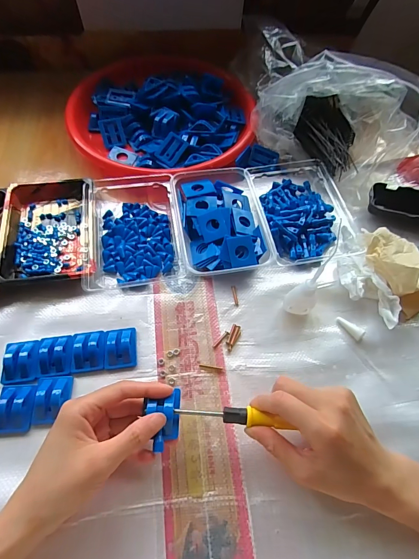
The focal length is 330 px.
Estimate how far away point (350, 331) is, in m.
0.376
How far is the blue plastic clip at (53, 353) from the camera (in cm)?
34.8
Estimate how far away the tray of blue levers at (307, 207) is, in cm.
45.9
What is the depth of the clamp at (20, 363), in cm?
34.2
